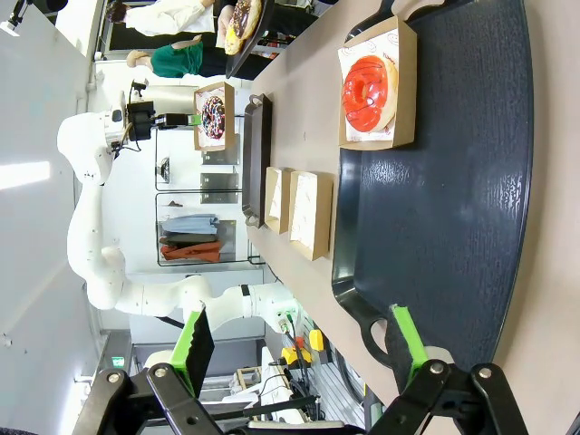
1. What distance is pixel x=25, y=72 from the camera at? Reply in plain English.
82.9 inches from the camera.
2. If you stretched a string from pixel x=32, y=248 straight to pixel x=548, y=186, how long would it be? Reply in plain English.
My estimate is 139.7 inches.
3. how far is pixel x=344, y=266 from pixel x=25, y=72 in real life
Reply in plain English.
That's roughly 133.0 inches.
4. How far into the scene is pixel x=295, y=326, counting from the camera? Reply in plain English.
Estimated at 42.8 inches.
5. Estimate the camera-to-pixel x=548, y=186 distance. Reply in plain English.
I'd estimate 7.3 inches.
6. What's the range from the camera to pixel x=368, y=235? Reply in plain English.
Roughly 16.6 inches from the viewpoint.
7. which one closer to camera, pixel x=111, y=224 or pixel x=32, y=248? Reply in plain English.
Pixel x=32, y=248 is in front.
